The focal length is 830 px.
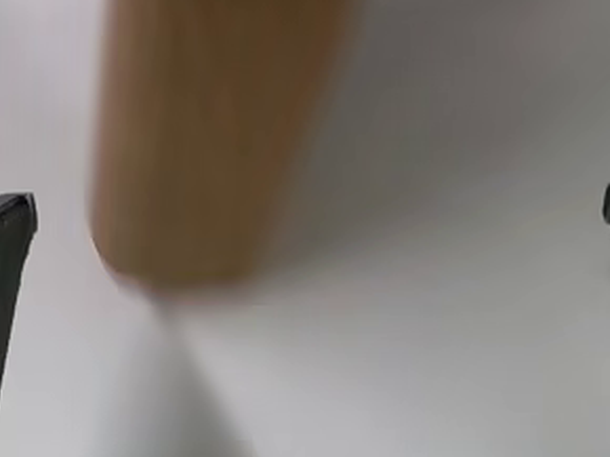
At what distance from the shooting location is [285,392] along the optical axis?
0.134m

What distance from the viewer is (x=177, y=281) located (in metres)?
0.143

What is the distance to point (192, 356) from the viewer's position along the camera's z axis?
0.139 m

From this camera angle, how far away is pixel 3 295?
3.57 inches
